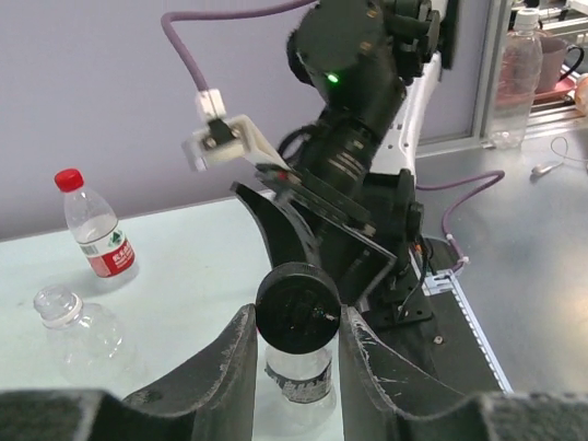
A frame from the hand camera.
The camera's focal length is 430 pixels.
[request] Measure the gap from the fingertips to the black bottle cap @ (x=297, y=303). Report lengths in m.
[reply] 0.011 meters.
